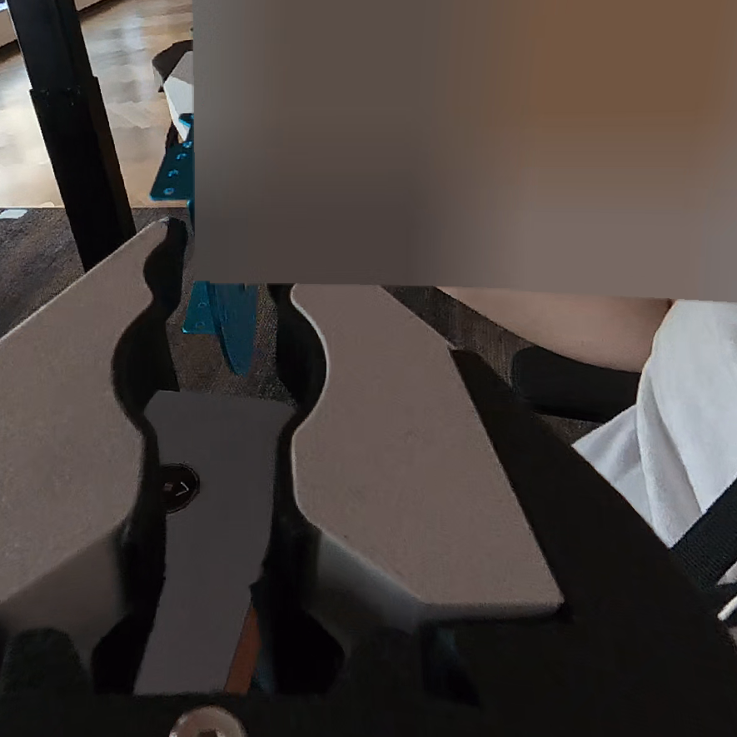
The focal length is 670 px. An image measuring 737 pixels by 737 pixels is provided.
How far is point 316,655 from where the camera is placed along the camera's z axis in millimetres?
292

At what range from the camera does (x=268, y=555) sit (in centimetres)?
33.1

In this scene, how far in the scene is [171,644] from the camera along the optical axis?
0.29m

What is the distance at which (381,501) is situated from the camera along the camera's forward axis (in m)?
0.08

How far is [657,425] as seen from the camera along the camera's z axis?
341 mm

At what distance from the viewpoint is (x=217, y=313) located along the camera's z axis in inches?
6.65

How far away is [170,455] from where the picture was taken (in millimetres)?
378

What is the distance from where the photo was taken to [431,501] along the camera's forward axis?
79 millimetres
